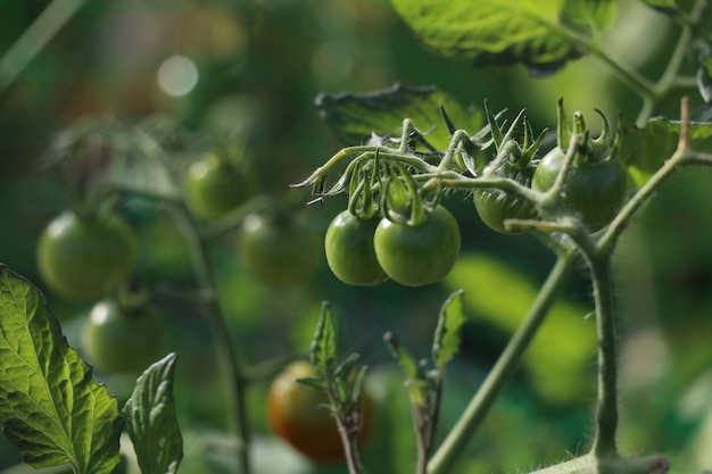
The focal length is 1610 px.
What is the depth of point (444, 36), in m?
0.556
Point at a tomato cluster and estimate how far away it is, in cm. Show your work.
Location: (392, 249)
Edge pixels: (325, 251), (460, 246)
Size in the image = √((460 - 325)² + (251 - 246)²) = 135 px
Physical size ≈ 3.6 cm
Distance from the camera = focal length × physical size / size in the image = 1610 × 3.6 / 135 = 42.9 cm
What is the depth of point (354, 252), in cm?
44.3
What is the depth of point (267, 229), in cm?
76.6
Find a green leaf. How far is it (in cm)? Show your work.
Location: (394, 113)
Edge pixels: (320, 113), (482, 116)
Size in the image = √((482 - 320)² + (116 - 113)²) = 162 px
Physical size ≈ 5.3 cm
Distance from the camera = focal length × physical size / size in the image = 1610 × 5.3 / 162 = 52.7 cm
